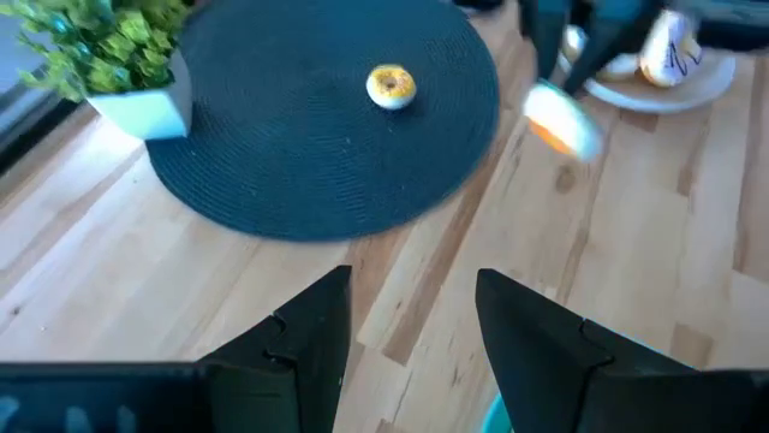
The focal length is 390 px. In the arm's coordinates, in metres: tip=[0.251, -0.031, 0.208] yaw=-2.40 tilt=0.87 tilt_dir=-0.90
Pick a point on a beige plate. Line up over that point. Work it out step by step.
Beige plate: pixel (631, 94)
Where the gripper would land: (381, 384)
Error right in the image ≈ 0.264 m
Error up in the image ≈ 0.284 m
Image right, in the arm's axes = (cos(yaw), sin(yaw)) = (cos(-2.40), sin(-2.40)) = (-0.737, -0.675)
Image up, in the arm's axes = (-sin(yaw), cos(yaw)) = (0.675, -0.737)
Move = error right × image right + error up × image up = 0.264 × (-0.737, -0.675) + 0.284 × (0.675, -0.737) = (-0.003, -0.388) m
Target = tip + move = (0.251, -0.031) + (-0.003, -0.388) = (0.248, -0.419) m
Length of the move = √((-0.003)² + (-0.388)²) = 0.388 m
Lined up before the move (within 0.02 m)? 0.388 ≥ 0.02, so no
